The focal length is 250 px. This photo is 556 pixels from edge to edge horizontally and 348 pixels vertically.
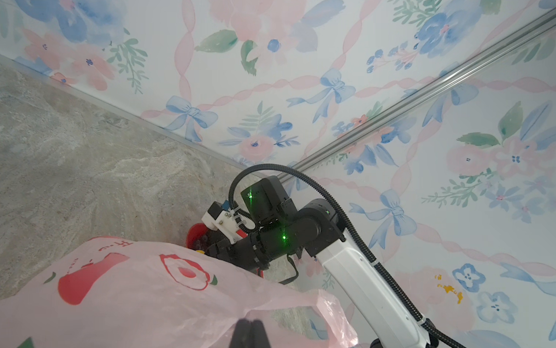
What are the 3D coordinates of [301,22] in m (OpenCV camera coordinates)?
(0.045, -0.298, 0.551)

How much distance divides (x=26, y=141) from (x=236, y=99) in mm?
441

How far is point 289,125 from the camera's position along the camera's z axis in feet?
2.677

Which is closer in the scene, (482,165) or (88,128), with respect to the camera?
(88,128)

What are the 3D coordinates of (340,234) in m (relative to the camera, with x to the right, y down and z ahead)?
(0.088, 0.083, 0.363)

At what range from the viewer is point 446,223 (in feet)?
2.426

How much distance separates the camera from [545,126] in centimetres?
69.3

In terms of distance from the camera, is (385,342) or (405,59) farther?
(405,59)

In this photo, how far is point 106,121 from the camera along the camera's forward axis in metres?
0.501

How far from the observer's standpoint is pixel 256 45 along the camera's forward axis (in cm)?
55.9

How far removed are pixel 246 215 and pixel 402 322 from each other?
0.283 meters

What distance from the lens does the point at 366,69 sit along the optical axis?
0.718 m

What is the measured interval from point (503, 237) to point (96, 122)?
983 millimetres

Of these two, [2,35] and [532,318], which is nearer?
[2,35]

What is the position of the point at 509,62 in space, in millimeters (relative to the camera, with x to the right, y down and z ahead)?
(627, -282, 770)

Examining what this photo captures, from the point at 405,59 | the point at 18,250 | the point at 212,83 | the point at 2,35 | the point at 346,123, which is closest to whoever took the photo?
the point at 18,250

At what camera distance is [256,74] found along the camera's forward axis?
61.7cm

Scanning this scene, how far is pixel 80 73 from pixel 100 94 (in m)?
0.053

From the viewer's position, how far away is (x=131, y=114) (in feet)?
1.887

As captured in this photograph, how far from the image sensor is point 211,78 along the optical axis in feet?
1.931

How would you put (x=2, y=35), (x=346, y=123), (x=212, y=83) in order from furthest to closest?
(x=346, y=123) > (x=212, y=83) > (x=2, y=35)

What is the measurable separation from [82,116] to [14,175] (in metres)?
0.171

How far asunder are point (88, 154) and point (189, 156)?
26.1 cm
